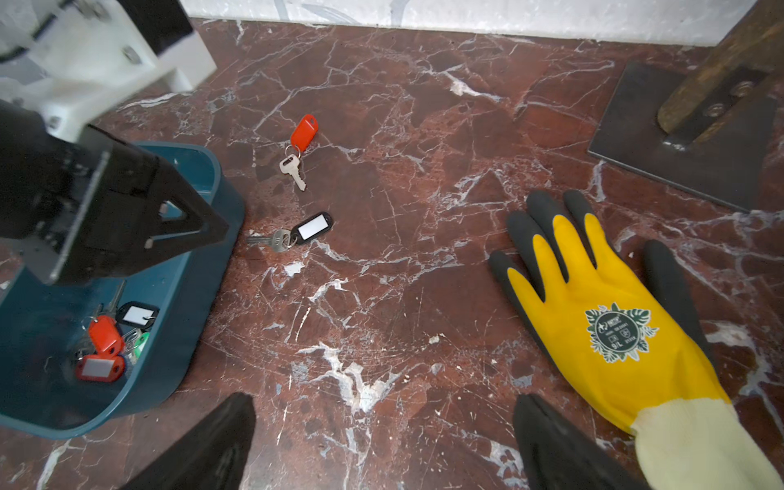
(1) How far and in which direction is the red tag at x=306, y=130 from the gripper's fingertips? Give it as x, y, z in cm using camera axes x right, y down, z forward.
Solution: [-9.6, -18.7, 24.9]
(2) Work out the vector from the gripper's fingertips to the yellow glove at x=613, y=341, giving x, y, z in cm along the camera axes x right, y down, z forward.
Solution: [17.5, 1.6, 11.3]
